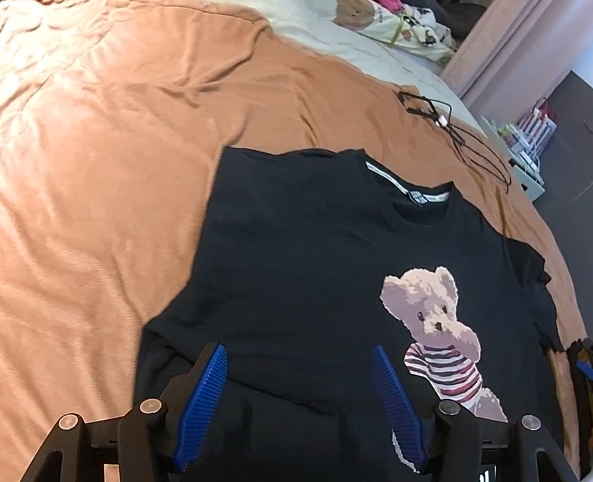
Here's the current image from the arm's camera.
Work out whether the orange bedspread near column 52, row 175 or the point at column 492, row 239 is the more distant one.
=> the point at column 492, row 239
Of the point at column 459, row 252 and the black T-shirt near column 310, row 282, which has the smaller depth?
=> the black T-shirt near column 310, row 282
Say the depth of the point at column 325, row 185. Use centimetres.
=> 32cm
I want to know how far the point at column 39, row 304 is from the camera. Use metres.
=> 0.15m
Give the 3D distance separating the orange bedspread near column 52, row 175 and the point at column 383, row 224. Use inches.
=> 14in
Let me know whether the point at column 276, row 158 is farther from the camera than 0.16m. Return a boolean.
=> true
